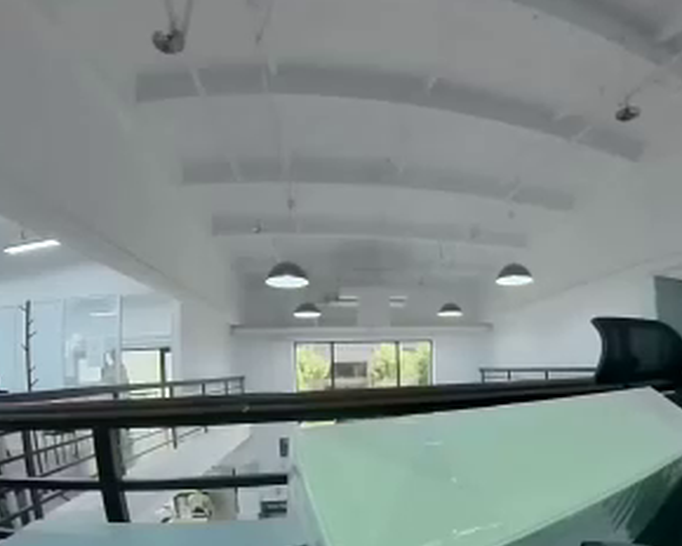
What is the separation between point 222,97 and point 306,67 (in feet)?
2.973

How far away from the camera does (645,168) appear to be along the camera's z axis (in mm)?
3729

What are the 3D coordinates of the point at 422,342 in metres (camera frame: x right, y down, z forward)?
(1.534, 1.309, 6.673)

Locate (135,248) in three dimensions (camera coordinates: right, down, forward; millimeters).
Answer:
(-2209, -344, 3900)

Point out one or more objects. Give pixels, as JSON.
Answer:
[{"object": "box", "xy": [457, 493]}]

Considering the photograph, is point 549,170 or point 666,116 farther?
point 549,170

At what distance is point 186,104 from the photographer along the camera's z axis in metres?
3.769

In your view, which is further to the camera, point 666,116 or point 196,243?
point 196,243

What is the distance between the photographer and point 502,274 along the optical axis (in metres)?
4.795

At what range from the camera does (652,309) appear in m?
3.535

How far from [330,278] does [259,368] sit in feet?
7.212

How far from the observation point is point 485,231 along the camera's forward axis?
19.451ft

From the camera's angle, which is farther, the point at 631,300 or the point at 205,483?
the point at 631,300

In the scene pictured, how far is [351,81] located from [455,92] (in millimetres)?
1035

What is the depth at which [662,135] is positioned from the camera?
3.220 meters

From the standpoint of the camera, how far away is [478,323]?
6712 millimetres

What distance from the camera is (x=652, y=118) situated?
304.1 centimetres

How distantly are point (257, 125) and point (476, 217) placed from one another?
3.431 metres
